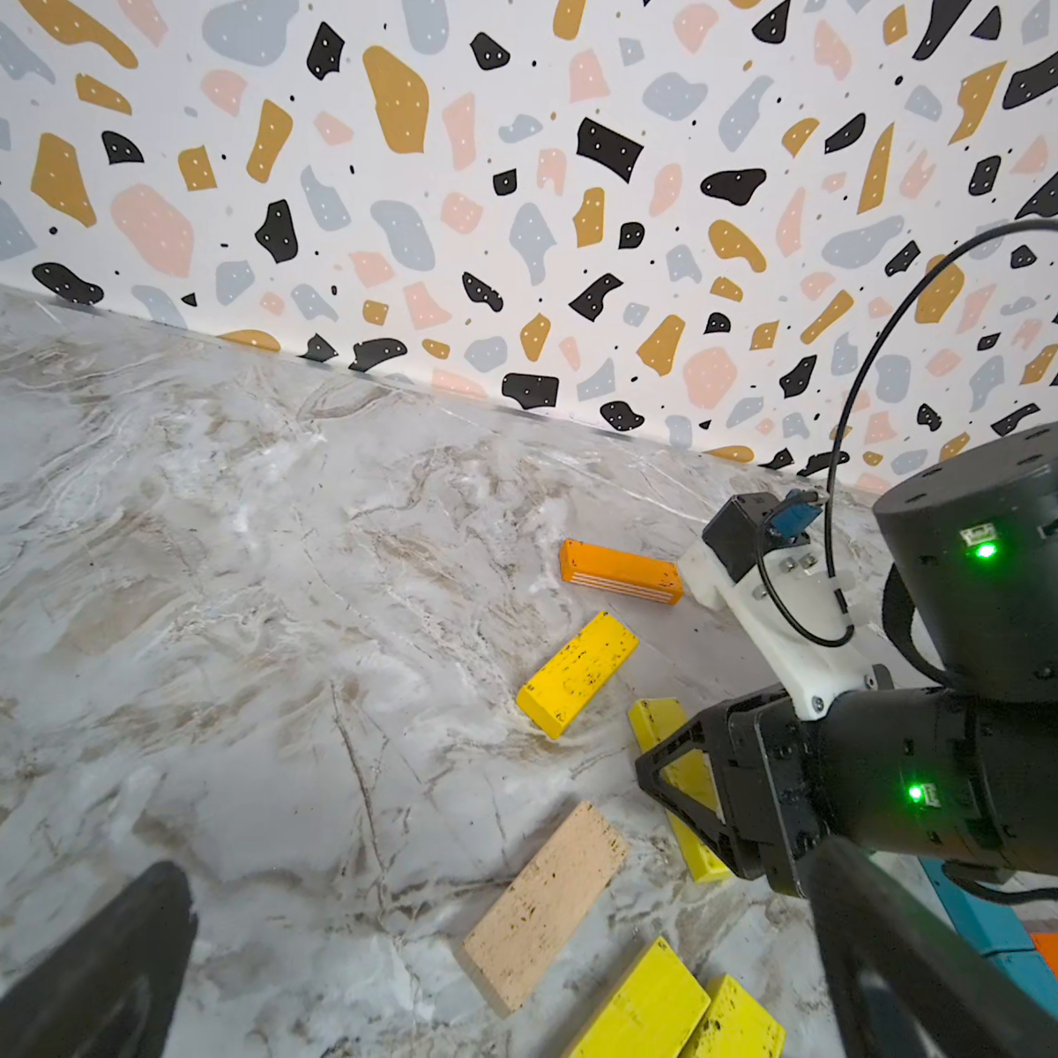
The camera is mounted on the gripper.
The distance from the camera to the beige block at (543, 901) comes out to 25 cm.
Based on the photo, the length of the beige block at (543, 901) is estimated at 9 cm.
